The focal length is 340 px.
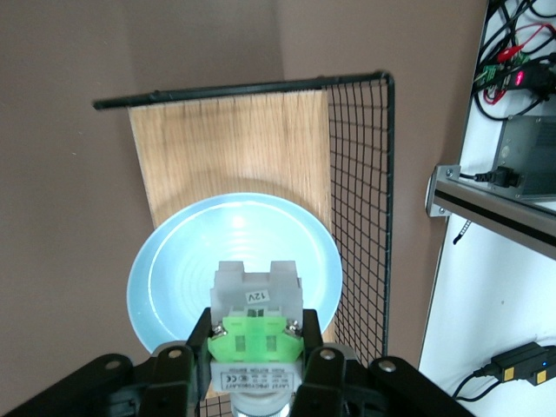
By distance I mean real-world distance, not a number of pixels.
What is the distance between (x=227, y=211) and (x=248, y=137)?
62mm

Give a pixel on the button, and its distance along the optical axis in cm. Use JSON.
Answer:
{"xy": [257, 326], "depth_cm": 12.7}

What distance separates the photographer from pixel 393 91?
0.189 metres

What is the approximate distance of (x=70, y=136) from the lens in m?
0.376

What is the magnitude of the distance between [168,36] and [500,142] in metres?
0.499

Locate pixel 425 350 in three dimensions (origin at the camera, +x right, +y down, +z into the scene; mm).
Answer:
(271, 259, 626)

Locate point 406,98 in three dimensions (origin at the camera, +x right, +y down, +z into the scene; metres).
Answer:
(0.171, -0.155, 0.457)

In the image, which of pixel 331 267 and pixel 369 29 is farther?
pixel 369 29

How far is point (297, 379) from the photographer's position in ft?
0.432

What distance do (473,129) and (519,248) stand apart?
0.255 meters

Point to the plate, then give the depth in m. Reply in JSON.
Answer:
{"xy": [200, 252], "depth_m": 0.287}

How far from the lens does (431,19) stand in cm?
43.1

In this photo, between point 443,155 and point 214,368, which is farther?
point 443,155

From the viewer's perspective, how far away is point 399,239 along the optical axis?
52.9 centimetres

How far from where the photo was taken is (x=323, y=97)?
0.272 metres

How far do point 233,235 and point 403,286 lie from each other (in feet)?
1.262

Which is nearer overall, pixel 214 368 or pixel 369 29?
pixel 214 368

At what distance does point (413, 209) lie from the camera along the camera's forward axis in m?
0.517

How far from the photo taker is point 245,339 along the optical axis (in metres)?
0.128
